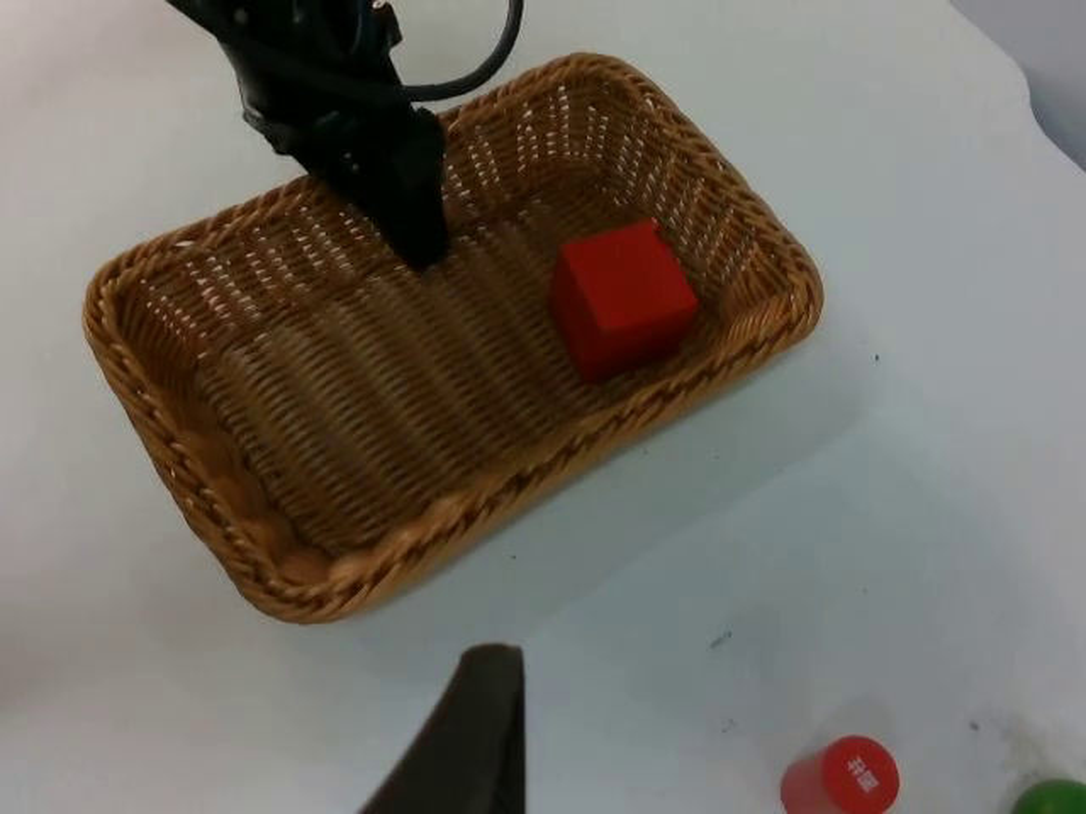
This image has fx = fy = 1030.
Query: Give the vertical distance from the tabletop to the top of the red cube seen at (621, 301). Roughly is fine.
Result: 7 cm
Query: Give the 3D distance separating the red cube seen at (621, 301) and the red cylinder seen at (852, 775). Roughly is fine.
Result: 22 cm
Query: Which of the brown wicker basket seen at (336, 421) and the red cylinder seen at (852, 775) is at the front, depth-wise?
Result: the red cylinder
